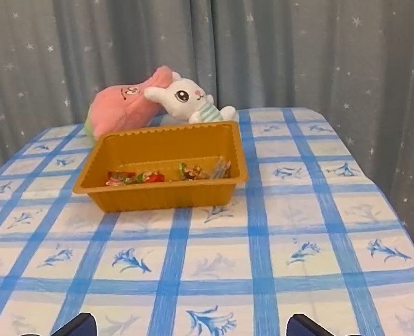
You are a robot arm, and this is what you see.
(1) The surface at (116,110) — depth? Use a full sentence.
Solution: Along the camera's viewing axis, the surface at (116,110) is 778 millimetres out.
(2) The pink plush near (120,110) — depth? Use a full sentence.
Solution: Along the camera's viewing axis, the pink plush near (120,110) is 780 millimetres out.
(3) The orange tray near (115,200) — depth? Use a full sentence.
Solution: Along the camera's viewing axis, the orange tray near (115,200) is 556 millimetres out.
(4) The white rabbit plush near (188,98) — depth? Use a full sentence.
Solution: Along the camera's viewing axis, the white rabbit plush near (188,98) is 755 millimetres out.
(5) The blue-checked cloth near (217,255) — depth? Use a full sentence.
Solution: Along the camera's viewing axis, the blue-checked cloth near (217,255) is 467 millimetres out.
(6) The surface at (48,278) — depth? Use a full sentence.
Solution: Along the camera's viewing axis, the surface at (48,278) is 446 millimetres out.
